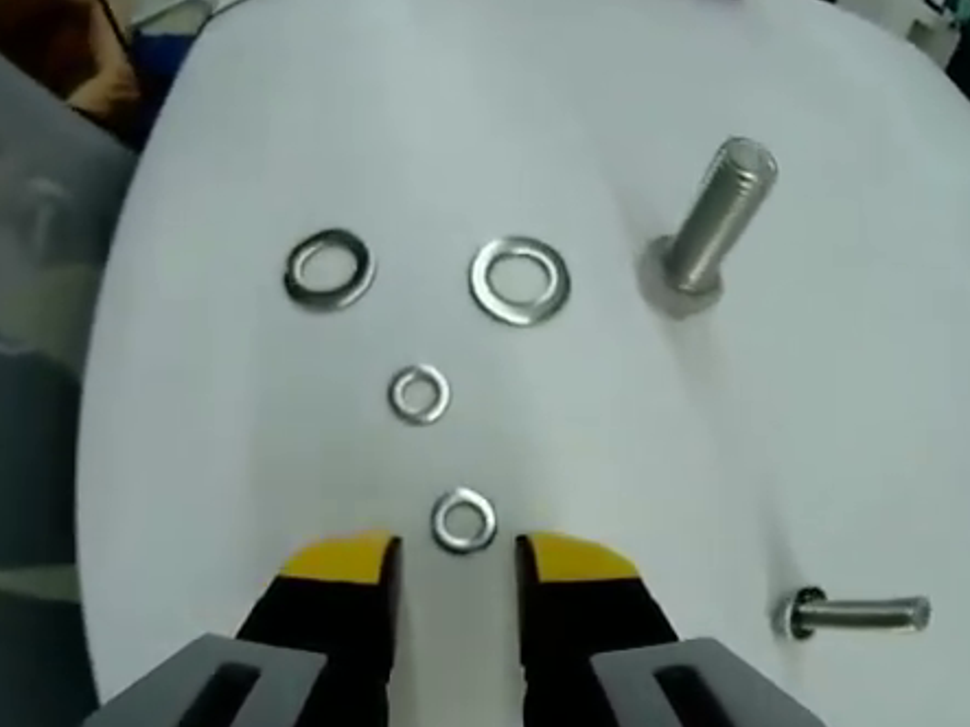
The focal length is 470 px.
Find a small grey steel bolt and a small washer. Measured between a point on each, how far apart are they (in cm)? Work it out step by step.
Small grey steel bolt: at (679, 270), depth ≈ 14.1 cm
Small washer: at (520, 314), depth ≈ 15.4 cm
Offset across the image ≈ 5.6 cm
Depth offset = 15.4 − 14.1 = 1.3 cm
Total distance = √(offset across the image² + depth offset²) = √(5.6² + 1.3²) = 5.7 cm
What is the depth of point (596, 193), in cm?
17.9
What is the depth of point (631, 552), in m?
0.117
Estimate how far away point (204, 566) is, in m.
0.120
